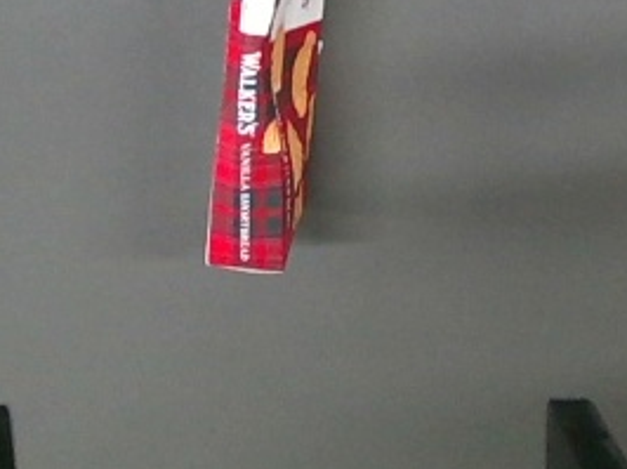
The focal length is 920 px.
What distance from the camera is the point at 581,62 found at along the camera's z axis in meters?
0.53

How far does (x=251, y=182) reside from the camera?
472 mm

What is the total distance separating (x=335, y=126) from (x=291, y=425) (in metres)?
0.21

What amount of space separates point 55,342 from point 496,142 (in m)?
0.32

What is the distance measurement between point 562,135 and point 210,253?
0.22 m

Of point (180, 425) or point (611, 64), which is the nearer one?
point (611, 64)

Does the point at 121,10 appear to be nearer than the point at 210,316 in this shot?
Yes

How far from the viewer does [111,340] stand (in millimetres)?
627

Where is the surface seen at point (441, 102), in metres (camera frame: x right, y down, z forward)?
(0.078, -0.080, 0.545)

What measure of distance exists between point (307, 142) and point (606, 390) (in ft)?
0.85

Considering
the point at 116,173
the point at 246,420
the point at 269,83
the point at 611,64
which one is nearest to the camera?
the point at 269,83

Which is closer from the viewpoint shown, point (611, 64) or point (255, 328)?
point (611, 64)

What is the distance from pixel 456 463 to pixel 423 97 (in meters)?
0.26

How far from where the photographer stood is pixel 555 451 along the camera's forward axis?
0.467 ft

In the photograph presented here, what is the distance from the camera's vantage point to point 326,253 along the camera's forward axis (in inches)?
23.21

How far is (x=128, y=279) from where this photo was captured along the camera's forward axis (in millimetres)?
609

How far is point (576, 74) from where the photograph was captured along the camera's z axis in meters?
0.53

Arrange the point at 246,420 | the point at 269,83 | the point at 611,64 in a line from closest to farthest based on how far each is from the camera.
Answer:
1. the point at 269,83
2. the point at 611,64
3. the point at 246,420

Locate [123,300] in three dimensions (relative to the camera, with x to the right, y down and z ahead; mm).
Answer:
(-124, 42, 615)

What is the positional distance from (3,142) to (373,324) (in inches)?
10.35

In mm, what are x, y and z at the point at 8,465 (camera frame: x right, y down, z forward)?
(-50, 37, 156)

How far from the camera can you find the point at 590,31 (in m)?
0.52

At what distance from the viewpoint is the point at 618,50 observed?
0.52m
